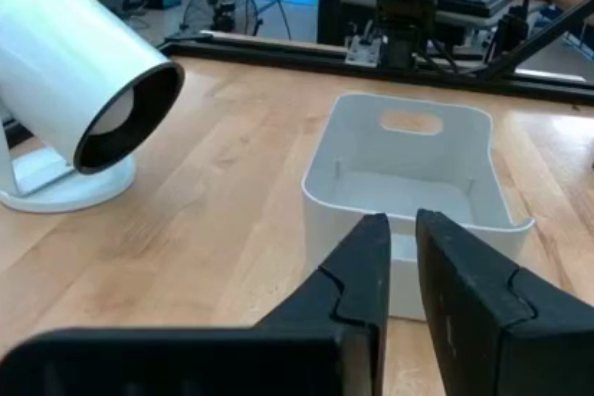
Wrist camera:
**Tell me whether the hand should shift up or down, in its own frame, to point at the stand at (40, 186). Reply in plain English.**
For pointing at the stand at (40, 186), the required vertical shift in the gripper's own frame is down.

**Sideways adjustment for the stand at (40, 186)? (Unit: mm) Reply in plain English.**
The arm's lateral step to align the jaws with the stand at (40, 186) is 264 millimetres to the left.

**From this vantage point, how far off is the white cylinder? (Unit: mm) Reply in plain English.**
The z-distance from the camera to the white cylinder is 315 millimetres.

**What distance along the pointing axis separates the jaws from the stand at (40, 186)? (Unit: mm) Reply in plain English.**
In the pointing direction, the distance still to close between the jaws and the stand at (40, 186) is 240 millimetres.

